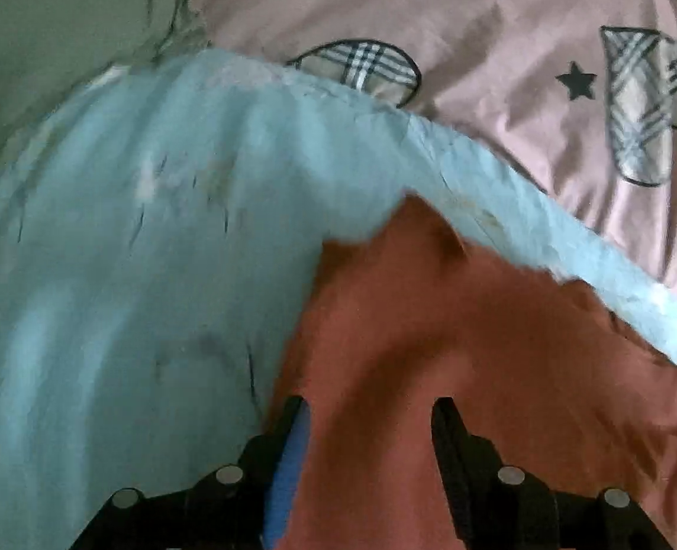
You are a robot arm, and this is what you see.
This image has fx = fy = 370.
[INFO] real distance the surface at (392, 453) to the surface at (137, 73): 14.7 inches
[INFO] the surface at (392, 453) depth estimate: 5.5 inches
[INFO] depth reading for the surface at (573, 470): 7.0 inches
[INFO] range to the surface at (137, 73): 10.8 inches
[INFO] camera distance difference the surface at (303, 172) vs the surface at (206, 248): 2.3 inches
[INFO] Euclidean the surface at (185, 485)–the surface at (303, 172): 8.3 inches
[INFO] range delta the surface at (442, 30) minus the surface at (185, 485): 6.7 inches
